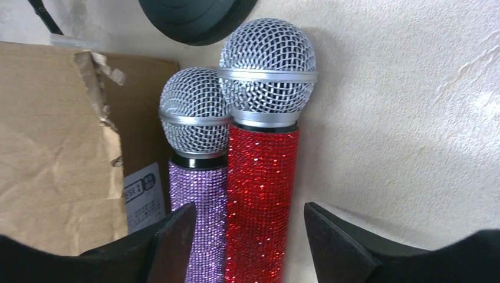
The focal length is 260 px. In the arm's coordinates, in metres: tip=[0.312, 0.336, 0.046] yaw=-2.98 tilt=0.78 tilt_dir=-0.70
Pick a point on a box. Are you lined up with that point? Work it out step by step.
Box: at (82, 135)
Going straight down, the gripper lands at: (250, 207)
Gap right in the picture ≈ -0.050 m
Gap up in the picture ≈ 0.045 m
Picture right, in the arm's axes = (cos(yaw), sin(yaw)) = (cos(-2.98), sin(-2.98)) = (-0.987, -0.161)
Picture up, in the arm's axes = (-sin(yaw), cos(yaw)) = (0.161, -0.987)
Move = gap right × picture right + gap up × picture up = -0.050 × (-0.987, -0.161) + 0.045 × (0.161, -0.987) = (0.057, -0.036) m
Goal = tip + move = (0.312, 0.336) + (0.057, -0.036) = (0.369, 0.300) m
Length of the move = √(0.057² + (-0.036)²) = 0.067 m
Lined up (within 0.02 m)? 0.067 ≥ 0.02, so no
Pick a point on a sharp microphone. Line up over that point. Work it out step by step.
Sharp microphone: at (267, 73)
Going straight down, the gripper lands at: (250, 207)
Gap right in the picture ≈ 0.019 m
Gap up in the picture ≈ 0.071 m
Picture right, in the arm's axes = (cos(yaw), sin(yaw)) = (cos(-2.98), sin(-2.98)) = (-0.987, -0.161)
Picture up, in the arm's axes = (-sin(yaw), cos(yaw)) = (0.161, -0.987)
Move = gap right × picture right + gap up × picture up = 0.019 × (-0.987, -0.161) + 0.071 × (0.161, -0.987) = (-0.007, -0.073) m
Goal = tip + move = (0.312, 0.336) + (-0.007, -0.073) = (0.305, 0.263) m
Length of the move = √((-0.007)² + (-0.073)²) = 0.073 m
Already lined up (within 0.02 m)? 0.073 ≥ 0.02, so no
